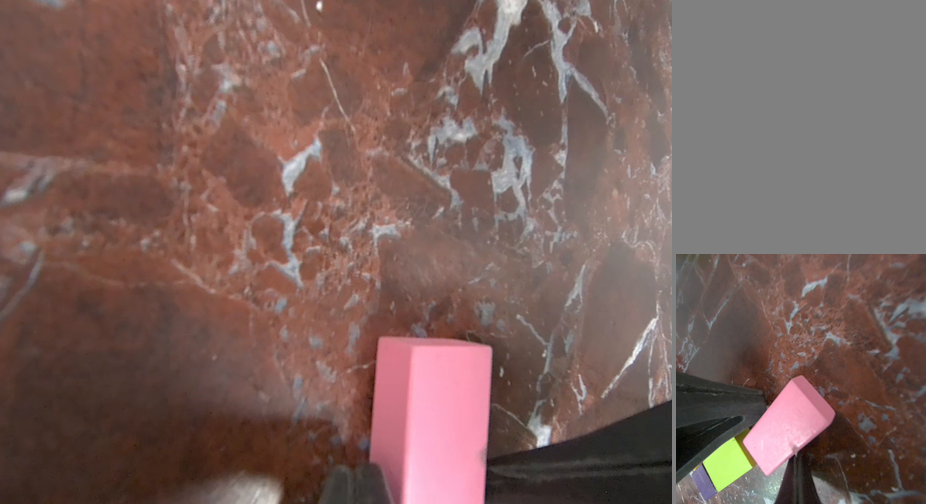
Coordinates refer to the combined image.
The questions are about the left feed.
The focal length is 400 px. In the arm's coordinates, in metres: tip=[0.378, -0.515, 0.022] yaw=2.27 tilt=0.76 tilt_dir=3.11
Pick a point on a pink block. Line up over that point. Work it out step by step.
Pink block: at (430, 460)
Spot straight below the gripper: (343, 476)
Gap right in the image: about 0.014 m
Gap up in the image: about 0.005 m
Image right, in the arm's axes = (cos(yaw), sin(yaw)) = (cos(2.27), sin(2.27)) = (-0.644, 0.765)
Image up, in the arm's axes = (-sin(yaw), cos(yaw)) = (-0.765, -0.644)
Move = gap right * image right + gap up * image up = 0.014 * (-0.644, 0.765) + 0.005 * (-0.765, -0.644) = (-0.013, 0.007) m
Target = tip + move = (0.378, -0.515) + (-0.013, 0.007) = (0.365, -0.508) m
Distance to move = sqrt((-0.013)^2 + 0.007^2) = 0.015 m
Lined up already (within 0.02 m)? 0.015 < 0.02, so yes
